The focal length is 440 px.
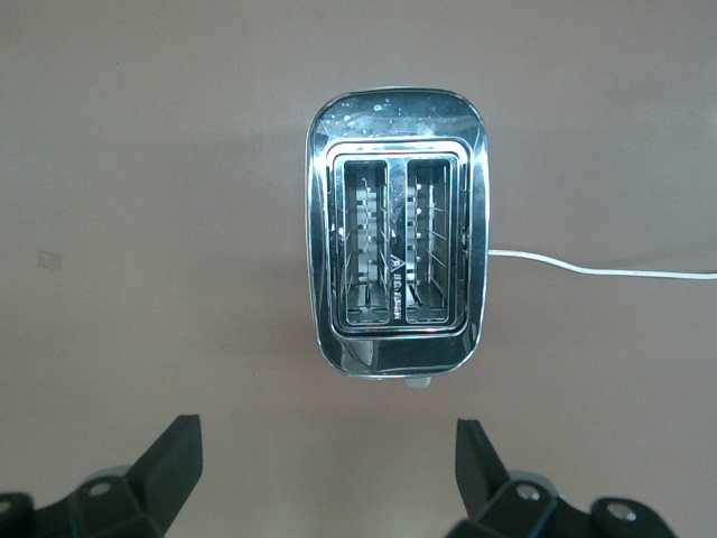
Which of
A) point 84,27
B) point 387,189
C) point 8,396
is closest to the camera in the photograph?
point 387,189

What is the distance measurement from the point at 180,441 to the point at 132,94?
51.8 centimetres

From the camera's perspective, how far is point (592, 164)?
539 millimetres

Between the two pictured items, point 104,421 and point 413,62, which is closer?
point 413,62

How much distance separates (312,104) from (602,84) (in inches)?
13.92

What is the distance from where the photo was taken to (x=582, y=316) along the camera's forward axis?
0.574 metres

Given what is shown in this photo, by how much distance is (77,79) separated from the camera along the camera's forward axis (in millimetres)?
516

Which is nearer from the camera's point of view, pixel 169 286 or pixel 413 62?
pixel 413 62

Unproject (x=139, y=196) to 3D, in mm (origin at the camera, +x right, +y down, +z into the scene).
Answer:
(-278, -93, 540)

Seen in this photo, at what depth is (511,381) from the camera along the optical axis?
0.589 meters

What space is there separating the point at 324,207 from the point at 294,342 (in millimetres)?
263

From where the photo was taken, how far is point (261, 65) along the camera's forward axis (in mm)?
515

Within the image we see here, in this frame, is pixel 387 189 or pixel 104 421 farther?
pixel 104 421

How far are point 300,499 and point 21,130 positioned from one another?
0.604m

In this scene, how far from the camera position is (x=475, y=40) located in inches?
20.18

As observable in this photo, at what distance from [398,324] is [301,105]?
11.85 inches

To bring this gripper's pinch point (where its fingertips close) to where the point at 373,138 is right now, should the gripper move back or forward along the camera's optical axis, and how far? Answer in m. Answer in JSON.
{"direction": "forward", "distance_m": 0.190}

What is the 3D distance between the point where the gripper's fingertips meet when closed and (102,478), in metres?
0.078

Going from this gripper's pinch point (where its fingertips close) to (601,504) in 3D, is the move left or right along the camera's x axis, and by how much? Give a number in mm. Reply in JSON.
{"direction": "right", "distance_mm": 66}

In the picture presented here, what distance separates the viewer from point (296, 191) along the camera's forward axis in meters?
0.541

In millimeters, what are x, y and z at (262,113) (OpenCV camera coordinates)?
(-120, -191, 525)

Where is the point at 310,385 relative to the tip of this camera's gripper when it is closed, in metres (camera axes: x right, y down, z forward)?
(-0.057, 0.095, 0.423)

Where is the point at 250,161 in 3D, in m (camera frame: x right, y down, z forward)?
(-0.137, -0.134, 0.535)

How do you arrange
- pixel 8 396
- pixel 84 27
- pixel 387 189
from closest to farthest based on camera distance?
pixel 387 189, pixel 84 27, pixel 8 396

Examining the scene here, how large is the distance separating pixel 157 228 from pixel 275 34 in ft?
0.910

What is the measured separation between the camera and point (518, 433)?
1.976 ft

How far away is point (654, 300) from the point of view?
0.570 m
